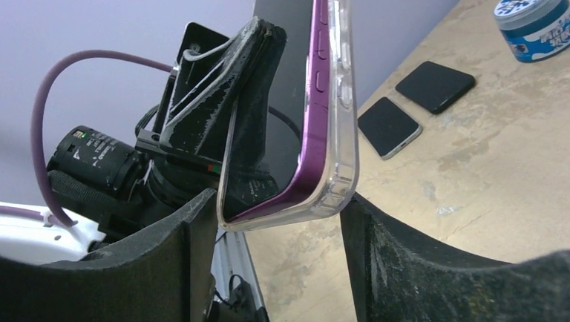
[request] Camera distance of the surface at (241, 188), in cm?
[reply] 12.4 centimeters from the camera.
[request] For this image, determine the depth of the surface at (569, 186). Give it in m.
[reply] 0.266 meters.
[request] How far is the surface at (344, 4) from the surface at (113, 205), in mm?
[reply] Approximately 223 millimeters.
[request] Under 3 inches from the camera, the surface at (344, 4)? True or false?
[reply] false
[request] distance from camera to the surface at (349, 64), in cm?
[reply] 9.6 centimeters, roughly.
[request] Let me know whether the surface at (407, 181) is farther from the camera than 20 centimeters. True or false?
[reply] true
